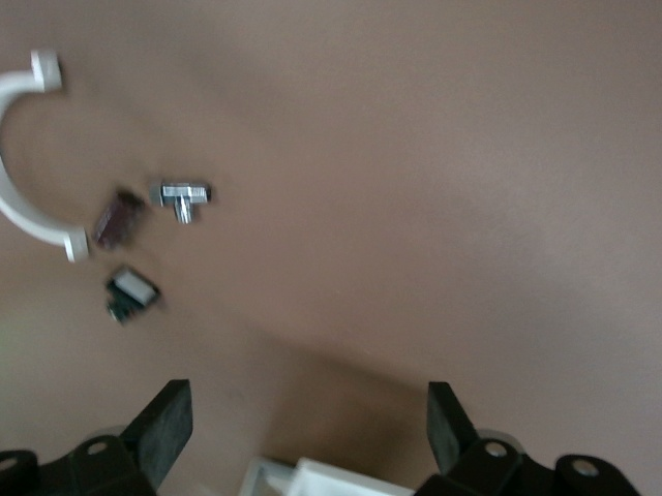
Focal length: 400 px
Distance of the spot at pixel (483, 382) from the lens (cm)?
That's 47.3 cm.

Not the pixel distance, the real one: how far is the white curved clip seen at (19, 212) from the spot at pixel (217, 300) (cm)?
Approximately 22.4 cm.

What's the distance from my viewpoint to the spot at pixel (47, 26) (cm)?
Roughly 36.0 cm.

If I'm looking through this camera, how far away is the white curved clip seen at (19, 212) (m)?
It's roughly 0.418 m from the lens.

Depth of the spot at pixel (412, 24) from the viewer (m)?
It's roughly 0.337 m from the lens.

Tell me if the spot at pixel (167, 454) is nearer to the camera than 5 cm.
no

